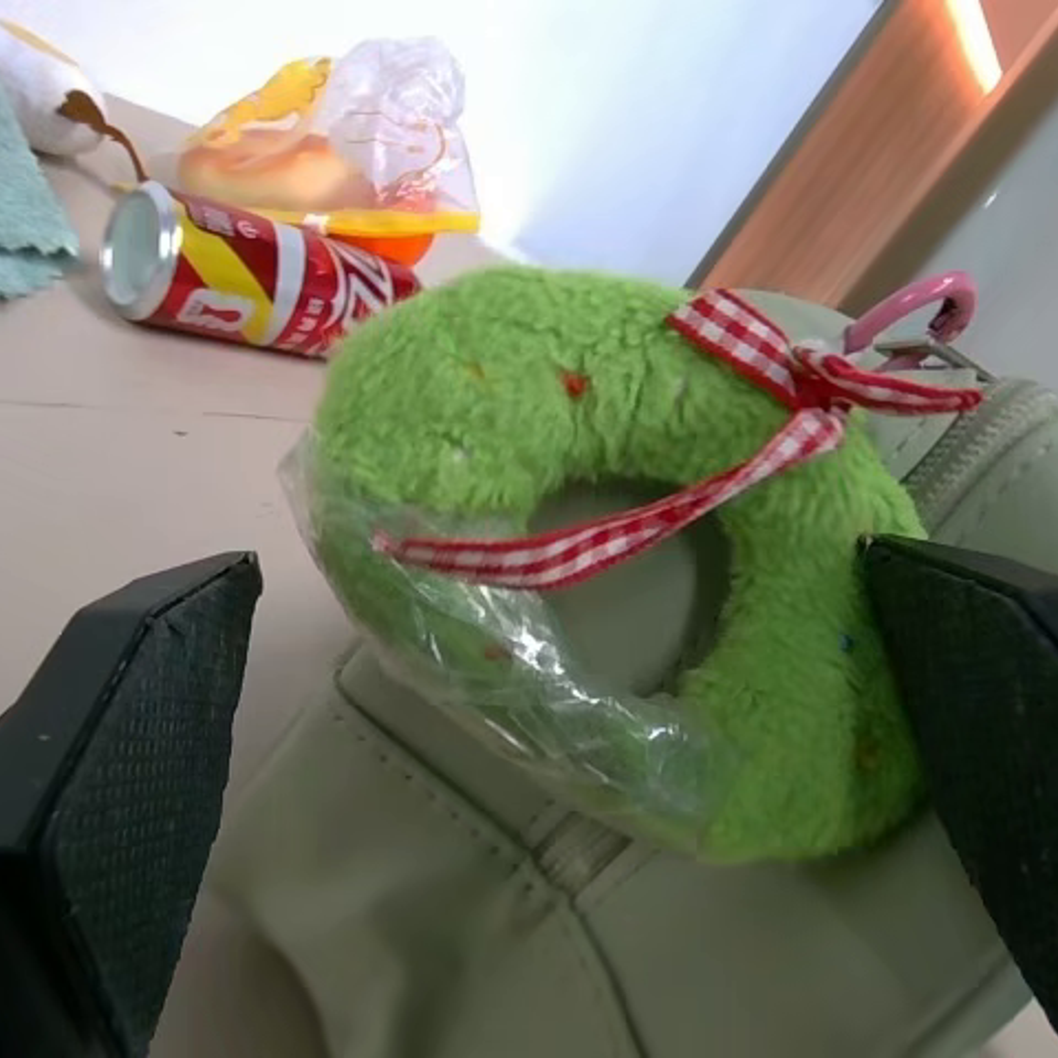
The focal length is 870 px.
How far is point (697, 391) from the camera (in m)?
0.100
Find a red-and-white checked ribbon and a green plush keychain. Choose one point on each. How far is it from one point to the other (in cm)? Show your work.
Red-and-white checked ribbon: pixel (816, 384), depth ≈ 9.5 cm
Green plush keychain: pixel (508, 386), depth ≈ 9.7 cm
Gap in the image plane ≈ 3.4 cm
Depth gap = 9.7 − 9.5 = 0.2 cm
Total distance = √(gap in the image plane² + depth gap²) = √(3.4² + 0.2²) = 3.4 cm
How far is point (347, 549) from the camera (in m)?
0.094
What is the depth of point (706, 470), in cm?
10.0
